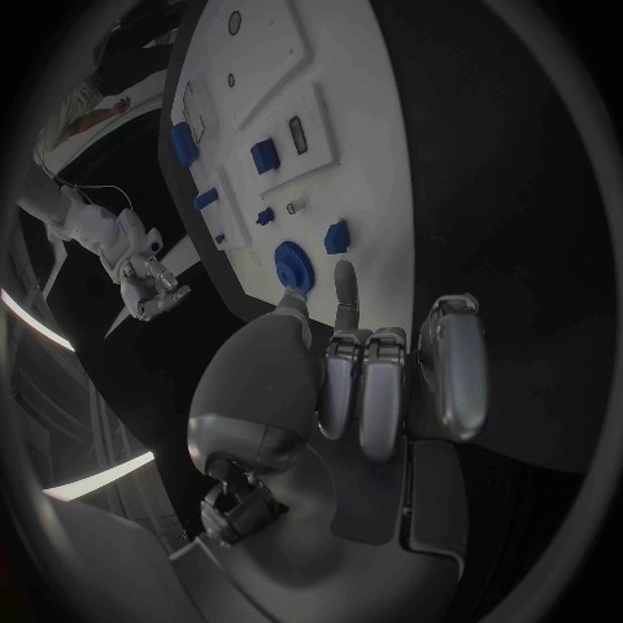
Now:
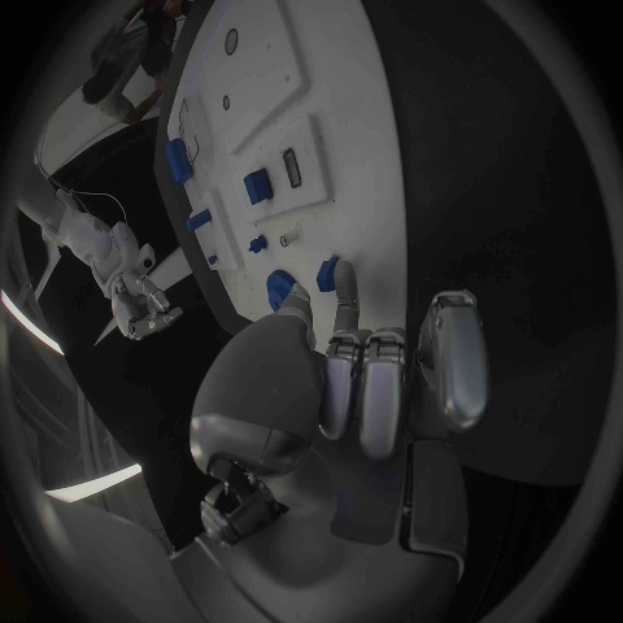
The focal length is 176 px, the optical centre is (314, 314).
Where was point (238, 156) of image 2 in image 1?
[243, 131]
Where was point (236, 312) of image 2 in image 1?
[244, 292]
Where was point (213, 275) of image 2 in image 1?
[220, 256]
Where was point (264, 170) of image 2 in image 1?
[270, 140]
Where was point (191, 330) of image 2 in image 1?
[200, 316]
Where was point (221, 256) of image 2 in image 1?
[228, 234]
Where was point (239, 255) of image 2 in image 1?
[246, 231]
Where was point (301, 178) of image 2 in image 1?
[307, 144]
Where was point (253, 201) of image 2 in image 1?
[260, 171]
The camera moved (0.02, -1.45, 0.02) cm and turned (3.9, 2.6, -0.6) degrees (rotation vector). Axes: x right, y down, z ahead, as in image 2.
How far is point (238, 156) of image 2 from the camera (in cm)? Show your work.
Match in image 1: (243, 131)
Lens distortion: too large to triangulate
Depth ≈ 15.0 cm
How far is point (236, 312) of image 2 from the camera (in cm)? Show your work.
Match in image 1: (244, 292)
Lens distortion: small
Corrected for the turn = (244, 292) rotated by (-3.9, -2.6, 0.6) degrees = (235, 303)
Parallax in y = 303 − 312 = -9 px, too small to triangulate
Depth ≈ 40.4 cm
